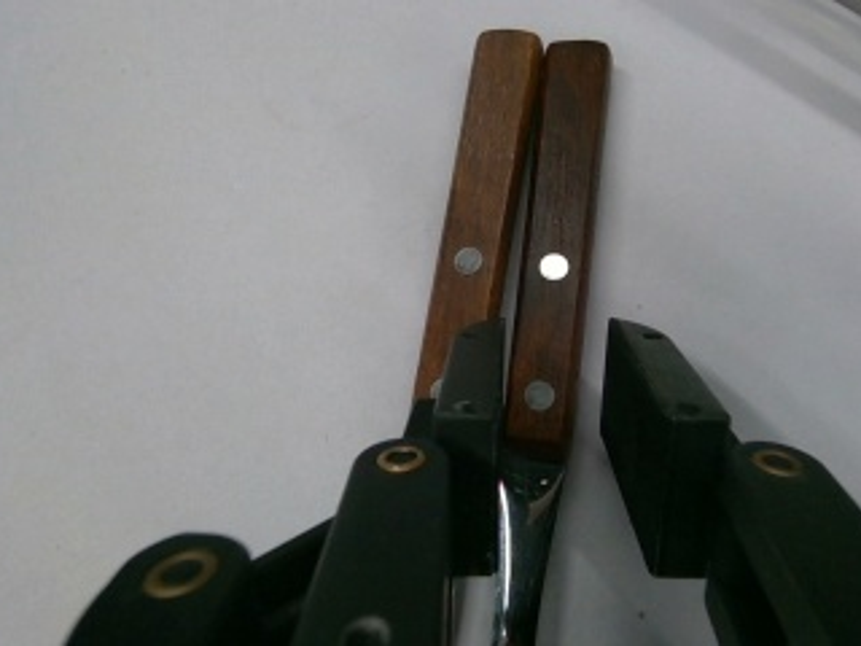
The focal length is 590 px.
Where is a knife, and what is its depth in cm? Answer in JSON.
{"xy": [579, 60], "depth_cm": 13.2}
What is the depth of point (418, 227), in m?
0.134
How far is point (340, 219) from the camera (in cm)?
13.6
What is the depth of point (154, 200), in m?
0.143
